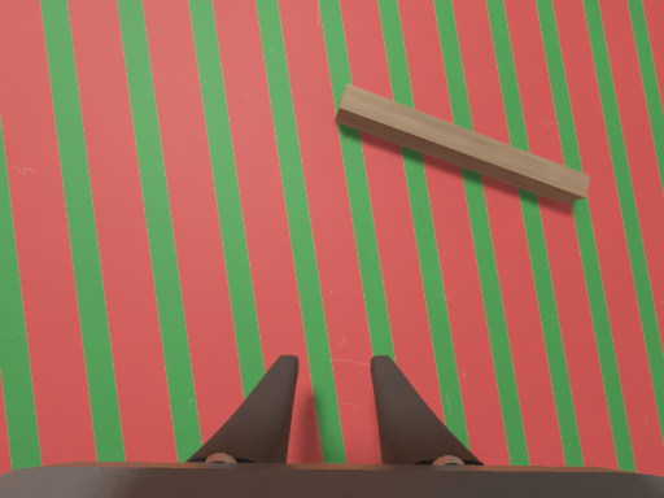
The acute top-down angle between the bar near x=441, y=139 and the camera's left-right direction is 16°.
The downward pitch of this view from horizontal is 80°.
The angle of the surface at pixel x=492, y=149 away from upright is 90°.
